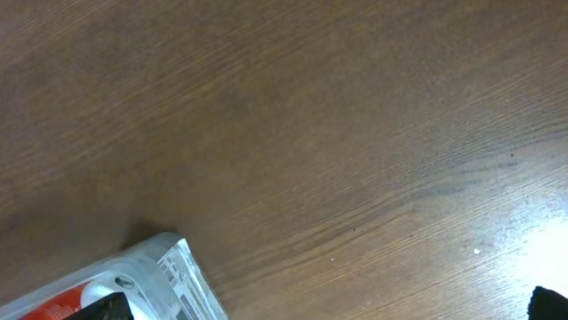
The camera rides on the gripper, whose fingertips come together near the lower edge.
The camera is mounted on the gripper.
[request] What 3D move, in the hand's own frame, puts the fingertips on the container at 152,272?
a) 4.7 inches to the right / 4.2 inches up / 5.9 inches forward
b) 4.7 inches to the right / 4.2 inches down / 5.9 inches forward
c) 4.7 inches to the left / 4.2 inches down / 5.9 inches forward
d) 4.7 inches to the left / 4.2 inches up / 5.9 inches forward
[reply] c)
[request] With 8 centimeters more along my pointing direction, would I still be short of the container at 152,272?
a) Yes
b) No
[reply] a)
